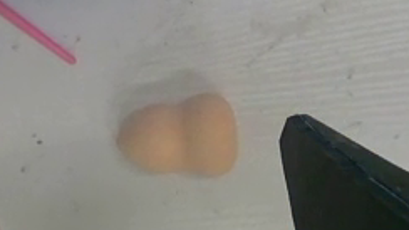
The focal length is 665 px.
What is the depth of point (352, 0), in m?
0.316
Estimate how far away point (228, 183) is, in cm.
32.9
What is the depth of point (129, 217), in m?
0.336
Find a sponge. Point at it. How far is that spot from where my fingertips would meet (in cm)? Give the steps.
Where the fingertips would meet: at (90, 131), depth ≈ 14.9 cm
Sponge: at (178, 135), depth ≈ 29.8 cm
Forward = object depth - fingertip depth = 29.8 - 14.9 = 14.9 cm
Right of the fingertips ≈ 3.4 cm
Down from the fingertips ≈ 2.1 cm
Distance = √(forward² + right² + down²) = √(14.9² + 3.4² + 2.1²) = 15.4 cm
